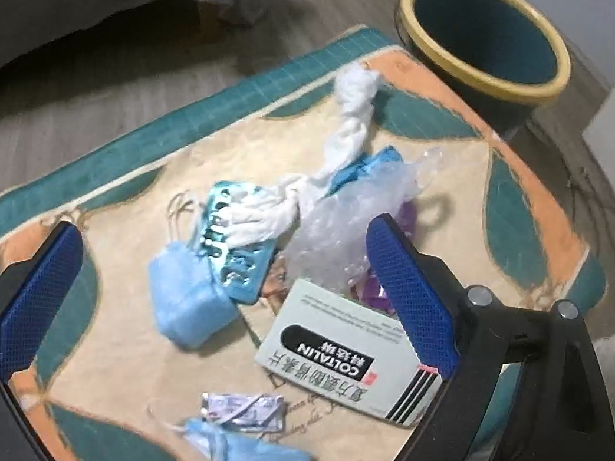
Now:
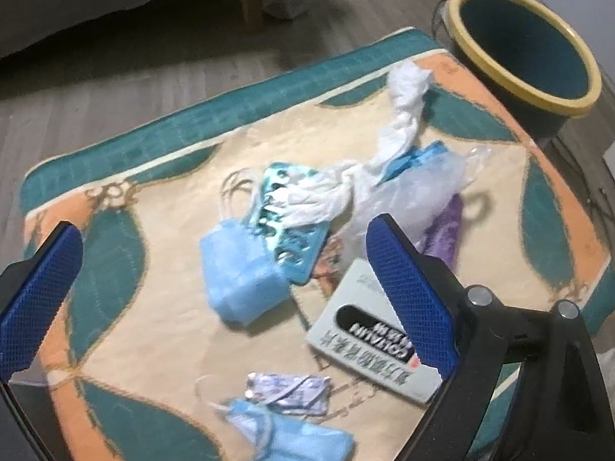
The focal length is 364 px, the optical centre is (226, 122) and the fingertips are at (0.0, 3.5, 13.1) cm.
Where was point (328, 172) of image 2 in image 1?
[271, 188]
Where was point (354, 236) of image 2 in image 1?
[297, 254]
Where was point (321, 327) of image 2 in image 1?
[268, 347]
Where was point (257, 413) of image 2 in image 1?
[210, 433]
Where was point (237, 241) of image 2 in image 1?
[182, 265]
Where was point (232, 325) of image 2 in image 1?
[183, 347]
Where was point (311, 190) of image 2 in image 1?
[254, 207]
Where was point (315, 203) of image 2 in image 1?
[259, 221]
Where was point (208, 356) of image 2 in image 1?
[163, 378]
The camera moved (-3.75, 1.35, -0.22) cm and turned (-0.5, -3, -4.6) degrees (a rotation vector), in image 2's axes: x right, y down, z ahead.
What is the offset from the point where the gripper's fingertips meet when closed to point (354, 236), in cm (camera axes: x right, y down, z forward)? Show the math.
In image 1: (297, 254)
Lens distortion: too large to triangulate
Depth by eye: about 23.2 cm
Right of the camera: about 8.9 cm
Down from the camera: about 7.9 cm
Offset = (right, down, depth) - fingertips = (8.9, 7.9, 23.2) - (0.0, 3.5, 13.1) = (8.9, 4.4, 10.1) cm
Between the fingers? no
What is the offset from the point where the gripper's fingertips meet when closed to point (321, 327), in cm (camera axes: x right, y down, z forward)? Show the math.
In image 1: (268, 347)
Lens distortion: too large to triangulate
Depth by eye: about 21.3 cm
Right of the camera: about 6.4 cm
Down from the camera: about 13.9 cm
Offset = (right, down, depth) - fingertips = (6.4, 13.9, 21.3) - (0.0, 3.5, 13.1) = (6.4, 10.4, 8.2) cm
Between the fingers? no
